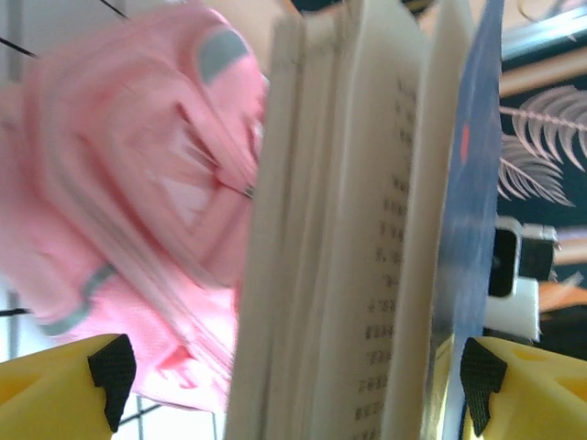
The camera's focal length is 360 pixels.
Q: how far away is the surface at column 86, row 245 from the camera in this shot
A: Estimated at 20.6 centimeters.
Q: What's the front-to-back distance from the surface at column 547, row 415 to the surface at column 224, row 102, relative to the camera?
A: Close to 25.2 centimeters.
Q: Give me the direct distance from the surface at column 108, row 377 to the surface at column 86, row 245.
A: Around 14.6 centimeters, point to point.
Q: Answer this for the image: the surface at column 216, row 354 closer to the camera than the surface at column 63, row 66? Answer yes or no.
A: no
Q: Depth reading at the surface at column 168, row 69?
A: Close to 26.4 centimeters.
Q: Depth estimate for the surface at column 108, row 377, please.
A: The camera is 8.3 centimeters from the surface at column 108, row 377.
